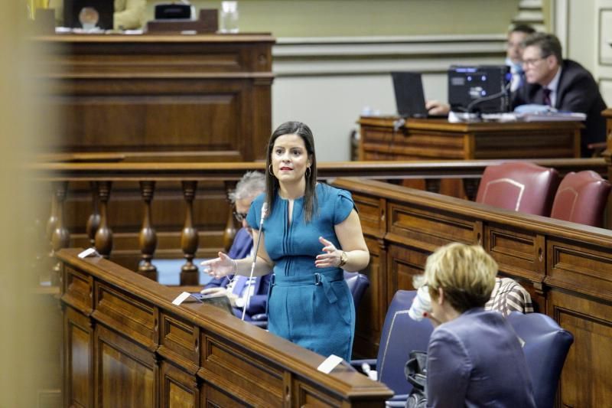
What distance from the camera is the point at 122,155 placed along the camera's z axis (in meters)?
12.9

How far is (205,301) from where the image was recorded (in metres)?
6.95

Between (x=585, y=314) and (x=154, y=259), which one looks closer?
(x=585, y=314)

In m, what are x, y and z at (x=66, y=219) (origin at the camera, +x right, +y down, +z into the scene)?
(-1.57, 0.10, 12.45)

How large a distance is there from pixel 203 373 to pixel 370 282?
310 cm

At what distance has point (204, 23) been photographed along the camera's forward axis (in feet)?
46.5

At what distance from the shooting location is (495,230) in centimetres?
752

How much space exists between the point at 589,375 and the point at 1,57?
5.74 m

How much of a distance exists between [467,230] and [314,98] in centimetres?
1215

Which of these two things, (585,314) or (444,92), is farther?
(444,92)

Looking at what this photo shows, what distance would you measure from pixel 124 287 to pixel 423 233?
1.61 meters

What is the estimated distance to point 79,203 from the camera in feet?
43.7

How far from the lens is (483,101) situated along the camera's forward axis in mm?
13906

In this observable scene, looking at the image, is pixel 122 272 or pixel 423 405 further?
pixel 122 272

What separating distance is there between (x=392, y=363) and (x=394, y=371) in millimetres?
30

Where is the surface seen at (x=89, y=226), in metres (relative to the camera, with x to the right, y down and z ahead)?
(-1.25, 0.13, 10.92)

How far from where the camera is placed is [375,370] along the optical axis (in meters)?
7.63

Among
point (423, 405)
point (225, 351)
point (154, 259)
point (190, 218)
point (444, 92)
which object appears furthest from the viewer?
point (444, 92)

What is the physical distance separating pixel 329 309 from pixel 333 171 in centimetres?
446

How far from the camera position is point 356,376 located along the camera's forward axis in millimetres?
4547

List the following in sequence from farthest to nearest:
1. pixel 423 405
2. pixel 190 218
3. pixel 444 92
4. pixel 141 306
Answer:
1. pixel 444 92
2. pixel 190 218
3. pixel 141 306
4. pixel 423 405

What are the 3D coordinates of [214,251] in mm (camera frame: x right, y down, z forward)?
(-620, 322, 12859)

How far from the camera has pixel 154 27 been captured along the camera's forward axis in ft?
45.8
